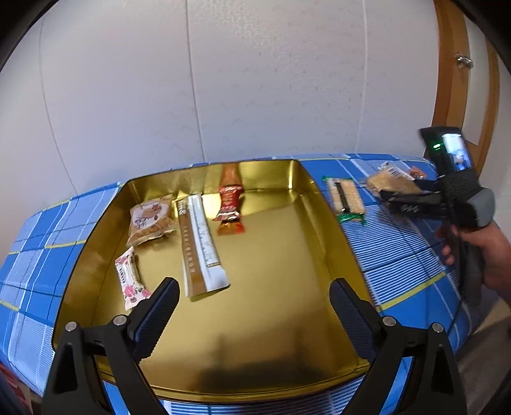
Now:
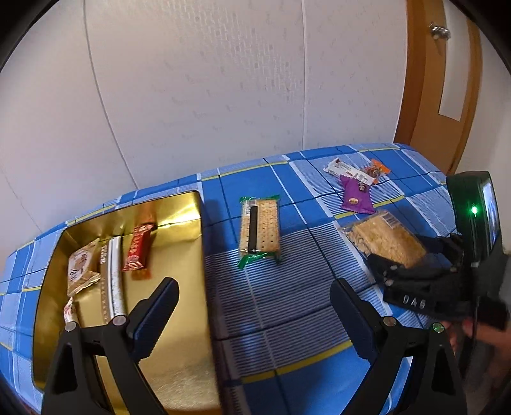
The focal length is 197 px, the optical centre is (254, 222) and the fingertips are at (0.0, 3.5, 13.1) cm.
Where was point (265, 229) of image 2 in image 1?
[351, 198]
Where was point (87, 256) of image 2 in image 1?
[161, 206]
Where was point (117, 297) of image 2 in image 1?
[208, 244]
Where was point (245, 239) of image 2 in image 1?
[338, 203]
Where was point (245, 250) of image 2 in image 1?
[341, 210]
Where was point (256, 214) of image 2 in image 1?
[341, 188]
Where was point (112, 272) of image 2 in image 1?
[199, 221]
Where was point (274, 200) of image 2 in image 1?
[351, 180]
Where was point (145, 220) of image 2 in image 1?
[232, 181]
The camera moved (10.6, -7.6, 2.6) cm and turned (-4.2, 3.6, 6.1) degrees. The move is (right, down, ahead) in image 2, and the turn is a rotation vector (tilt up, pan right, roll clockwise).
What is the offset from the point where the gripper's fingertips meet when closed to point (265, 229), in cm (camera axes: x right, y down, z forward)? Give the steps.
Same point in image 1: (351, 198)
Lens distortion: too large to triangulate
Depth by eye ≈ 23.7 cm
Right of the camera = (x − centre x) × depth / focal length = (265 − 254) × 23.7 / 197 = 1.3 cm
Down from the camera = (y − centre y) × depth / focal length = (229 − 222) × 23.7 / 197 = 0.8 cm
Offset = (right, down, depth) − fingertips = (1.3, 0.8, 23.7) − (0.0, 3.5, 13.1) = (1.3, -2.7, 10.6) cm
If I closed now, would that point be between the fingertips? no
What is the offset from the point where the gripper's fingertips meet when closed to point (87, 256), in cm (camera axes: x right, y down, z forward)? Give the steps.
Same point in image 1: (161, 206)
Lens distortion: too large to triangulate
Depth by eye ≈ 21.4 cm
Right of the camera ≈ -25.3 cm
Down from the camera ≈ 5.0 cm
Offset = (right, down, depth) − fingertips = (-25.3, 5.0, 21.4) − (0.0, 3.5, 13.1) = (-25.3, 1.5, 8.3) cm
If I closed now, would that point be between the fingertips? no
